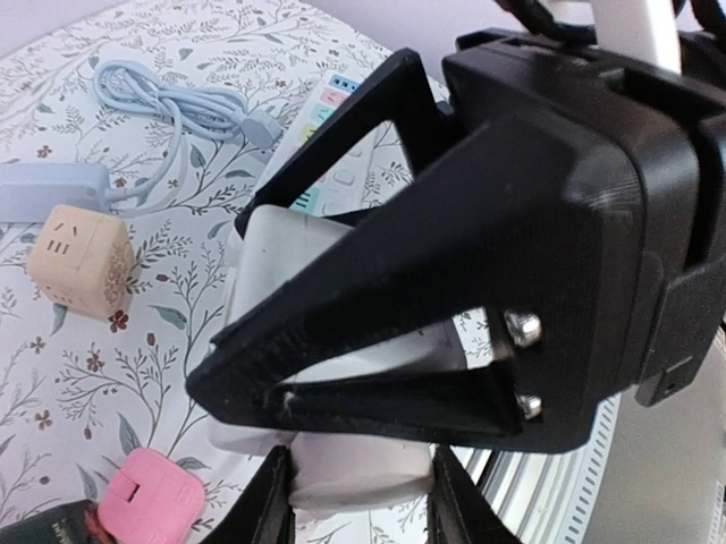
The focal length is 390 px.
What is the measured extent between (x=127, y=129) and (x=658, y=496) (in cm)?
73.3

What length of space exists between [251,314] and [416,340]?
0.125 feet

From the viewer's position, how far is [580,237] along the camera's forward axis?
3.3 centimetres

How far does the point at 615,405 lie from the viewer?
36.0 centimetres

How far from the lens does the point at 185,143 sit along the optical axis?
0.34 meters

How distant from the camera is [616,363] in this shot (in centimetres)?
4.6

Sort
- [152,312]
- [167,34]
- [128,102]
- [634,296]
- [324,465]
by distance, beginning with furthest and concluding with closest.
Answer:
[167,34] → [128,102] → [152,312] → [324,465] → [634,296]

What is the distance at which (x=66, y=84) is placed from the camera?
1.049 feet

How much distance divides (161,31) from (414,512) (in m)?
0.61

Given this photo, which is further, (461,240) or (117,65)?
(117,65)

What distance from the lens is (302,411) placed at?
70mm

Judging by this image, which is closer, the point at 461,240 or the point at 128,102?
the point at 461,240

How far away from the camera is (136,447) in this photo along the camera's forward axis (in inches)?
8.19

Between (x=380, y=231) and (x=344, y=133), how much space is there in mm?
66

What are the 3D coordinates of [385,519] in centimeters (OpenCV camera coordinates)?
(1.8, 18.3, 23.8)

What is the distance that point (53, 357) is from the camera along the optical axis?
21.0cm

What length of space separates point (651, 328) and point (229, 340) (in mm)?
66

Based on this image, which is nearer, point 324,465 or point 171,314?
point 324,465

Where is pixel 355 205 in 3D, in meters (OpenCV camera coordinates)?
(-0.004, -0.058, 0.364)

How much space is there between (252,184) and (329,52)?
282 mm

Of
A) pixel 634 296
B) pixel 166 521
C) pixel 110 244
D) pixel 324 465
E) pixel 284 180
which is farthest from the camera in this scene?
pixel 110 244

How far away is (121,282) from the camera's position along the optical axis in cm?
24.4

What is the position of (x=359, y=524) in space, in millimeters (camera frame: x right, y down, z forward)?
(0, 181, 231)
